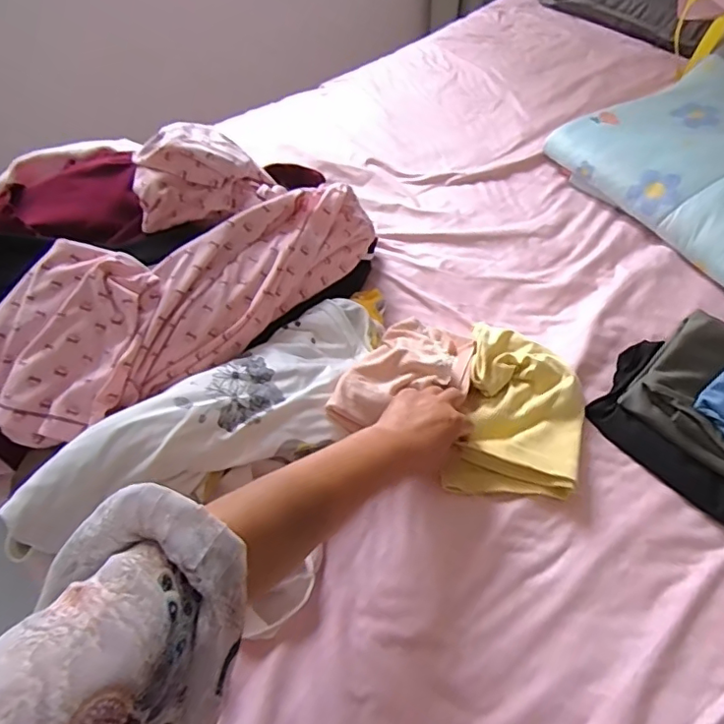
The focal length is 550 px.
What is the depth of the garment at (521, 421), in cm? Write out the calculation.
Endpoints: (509, 329), (509, 495)
Actual span ≈ 18.9 cm
Apparent span = 495 - 329 = 166 px
Depth = focal length * actual span / apparent span = 550 * 18.9 / 166 = 62.6 cm
